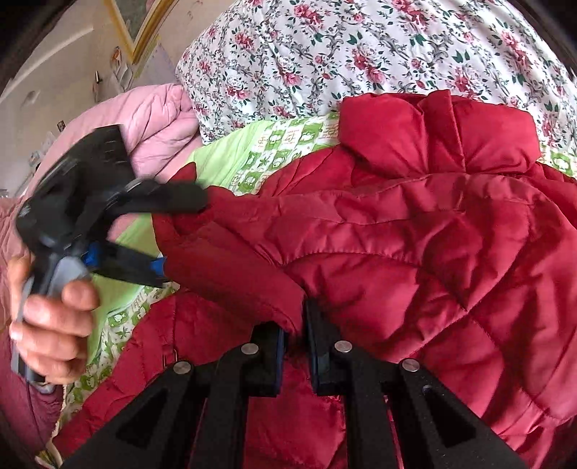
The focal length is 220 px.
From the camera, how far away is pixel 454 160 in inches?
6.31

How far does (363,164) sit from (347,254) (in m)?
0.144

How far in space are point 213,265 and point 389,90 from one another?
1.068 feet

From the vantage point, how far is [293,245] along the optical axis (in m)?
0.145

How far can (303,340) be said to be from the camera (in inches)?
3.71

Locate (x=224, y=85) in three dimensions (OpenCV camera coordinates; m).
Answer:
(-0.155, -0.367, 0.393)

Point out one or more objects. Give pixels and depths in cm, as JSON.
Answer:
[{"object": "puffy pink quilt", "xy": [155, 119], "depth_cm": 43.9}, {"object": "red jacket", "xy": [415, 235], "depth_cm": 12.7}, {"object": "green patterned blanket", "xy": [252, 159], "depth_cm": 41.3}]

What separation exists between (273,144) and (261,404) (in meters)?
0.402

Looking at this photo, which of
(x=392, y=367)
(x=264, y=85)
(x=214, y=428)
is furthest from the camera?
(x=264, y=85)

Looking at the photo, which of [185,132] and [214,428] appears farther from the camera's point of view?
[185,132]

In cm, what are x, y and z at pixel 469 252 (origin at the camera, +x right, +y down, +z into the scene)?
(10.9, 0.4, 10.4)

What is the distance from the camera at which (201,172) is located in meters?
0.533

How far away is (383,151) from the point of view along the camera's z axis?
20.9 cm

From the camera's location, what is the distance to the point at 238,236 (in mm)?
150

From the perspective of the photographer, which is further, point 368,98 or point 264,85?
point 264,85

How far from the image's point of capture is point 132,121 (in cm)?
39.7

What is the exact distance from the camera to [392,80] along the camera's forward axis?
22.5 cm

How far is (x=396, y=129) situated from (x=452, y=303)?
0.197 meters
